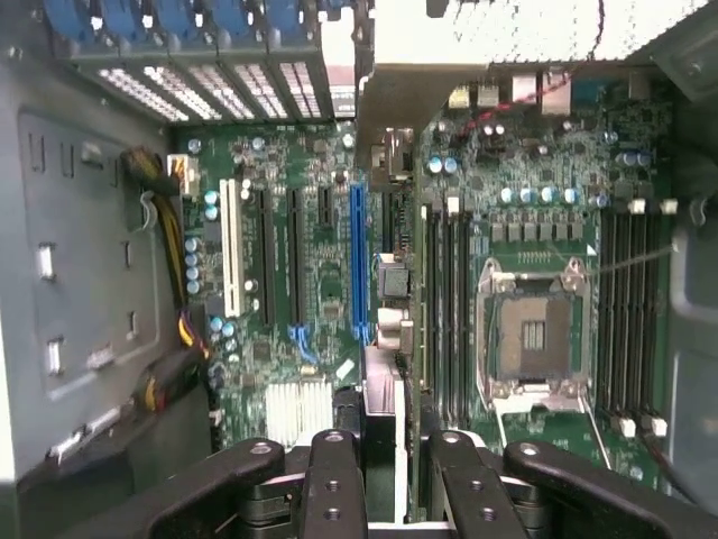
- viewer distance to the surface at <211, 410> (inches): 11.9
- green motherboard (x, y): <302, 280>
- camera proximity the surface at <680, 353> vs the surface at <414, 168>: surface at <414, 168>
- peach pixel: not in this picture
